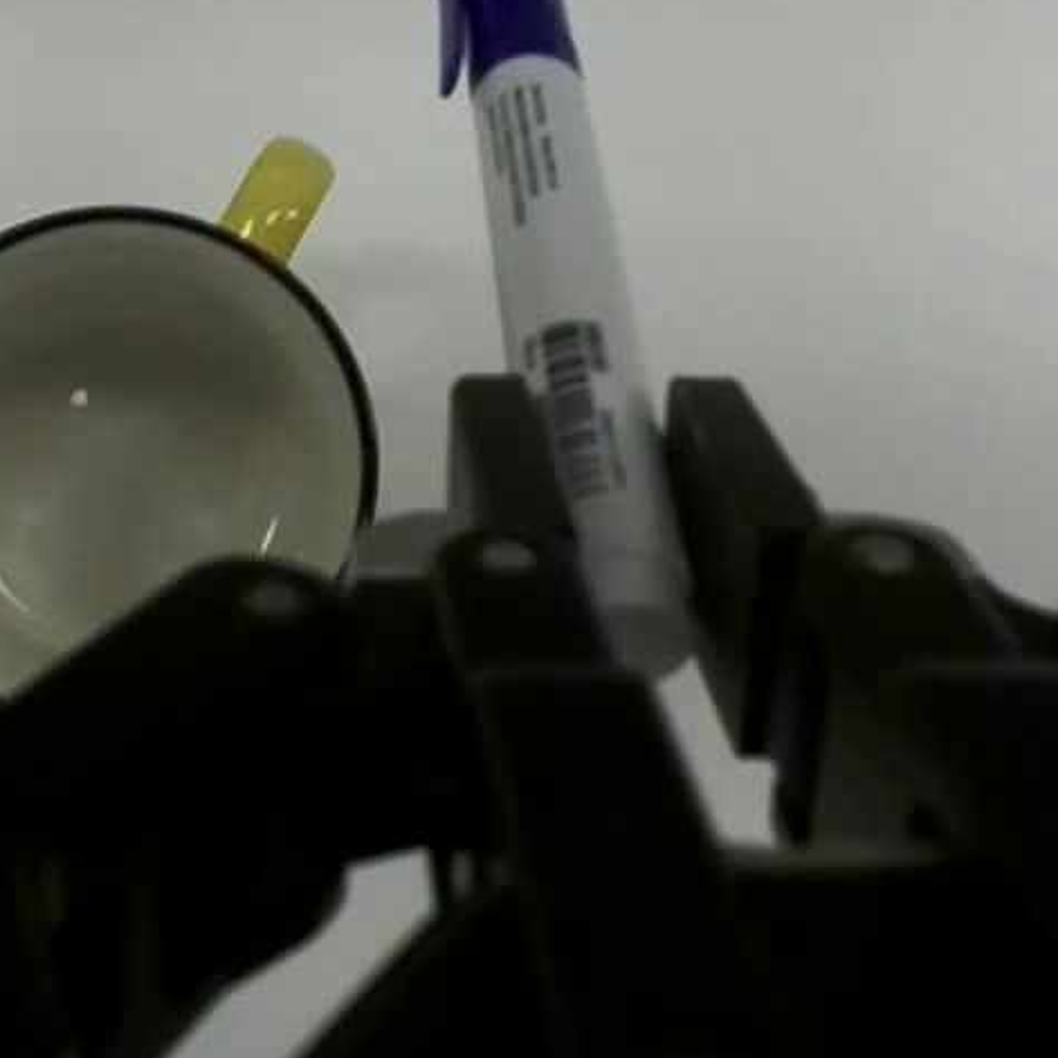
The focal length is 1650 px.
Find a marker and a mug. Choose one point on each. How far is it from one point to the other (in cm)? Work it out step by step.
Marker: pixel (508, 30), depth ≈ 21.0 cm
Mug: pixel (108, 412), depth ≈ 38.2 cm
Offset in the image plane ≈ 9.4 cm
Depth offset = 38.2 − 21.0 = 17.2 cm
Straight-line distance = √(offset in the image plane² + depth offset²) = √(9.4² + 17.2²) = 19.6 cm
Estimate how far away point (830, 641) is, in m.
0.117
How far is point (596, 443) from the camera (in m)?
0.163
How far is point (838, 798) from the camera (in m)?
0.120
